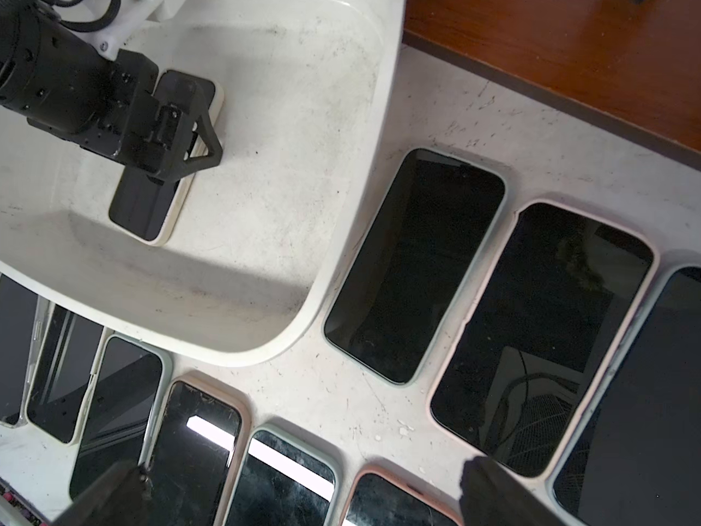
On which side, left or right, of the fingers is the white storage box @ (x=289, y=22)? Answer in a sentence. To bring the tool in line with the white storage box @ (x=289, y=22), nudge it left.
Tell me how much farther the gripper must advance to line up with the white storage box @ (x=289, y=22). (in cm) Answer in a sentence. The remaining forward travel before the fingers are even with the white storage box @ (x=289, y=22) is 30.8 cm.
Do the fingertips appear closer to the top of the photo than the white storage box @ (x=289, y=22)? No.
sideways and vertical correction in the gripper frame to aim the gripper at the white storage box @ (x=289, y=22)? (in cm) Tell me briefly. Go 1.2 cm to the left and 12.5 cm up.
